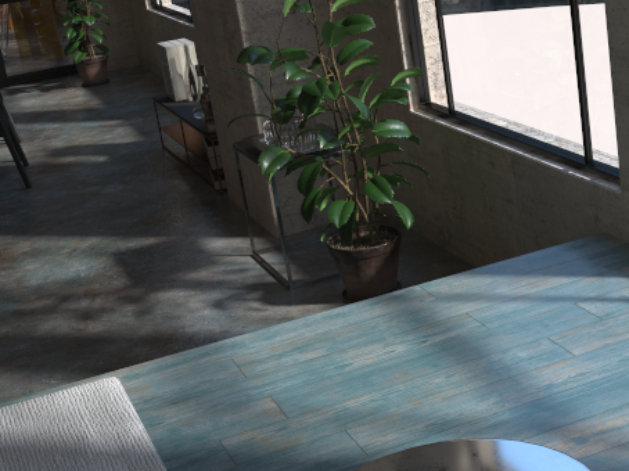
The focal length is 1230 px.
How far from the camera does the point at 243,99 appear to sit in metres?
6.14

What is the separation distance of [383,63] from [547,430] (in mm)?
3160

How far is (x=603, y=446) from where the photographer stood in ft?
9.18

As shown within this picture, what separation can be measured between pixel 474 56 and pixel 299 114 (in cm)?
92

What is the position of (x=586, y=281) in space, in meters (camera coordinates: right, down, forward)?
(0.84, 0.14, 3.76)

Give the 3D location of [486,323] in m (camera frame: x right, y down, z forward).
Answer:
(0.51, 0.26, 3.59)

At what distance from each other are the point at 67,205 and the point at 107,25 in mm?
4897

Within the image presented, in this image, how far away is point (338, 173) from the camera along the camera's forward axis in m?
6.21

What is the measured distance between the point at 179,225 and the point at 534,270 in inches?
122

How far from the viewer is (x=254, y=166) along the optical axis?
627 cm

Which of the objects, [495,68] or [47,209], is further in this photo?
[47,209]

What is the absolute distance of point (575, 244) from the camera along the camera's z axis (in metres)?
4.09

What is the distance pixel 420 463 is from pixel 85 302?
4.01 meters

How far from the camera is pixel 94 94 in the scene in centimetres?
1089

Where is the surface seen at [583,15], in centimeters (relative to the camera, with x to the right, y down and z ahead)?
(91, -74, 408)

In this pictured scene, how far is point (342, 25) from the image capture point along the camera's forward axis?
475cm

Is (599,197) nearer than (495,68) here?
Yes

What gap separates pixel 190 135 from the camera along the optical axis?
8.14 metres

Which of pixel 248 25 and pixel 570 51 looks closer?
pixel 570 51

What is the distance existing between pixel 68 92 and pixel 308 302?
21.5 feet

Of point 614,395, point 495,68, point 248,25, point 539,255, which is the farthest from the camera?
point 248,25

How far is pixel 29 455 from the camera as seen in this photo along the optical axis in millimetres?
3256

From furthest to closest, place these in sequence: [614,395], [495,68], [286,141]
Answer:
[286,141] > [495,68] > [614,395]
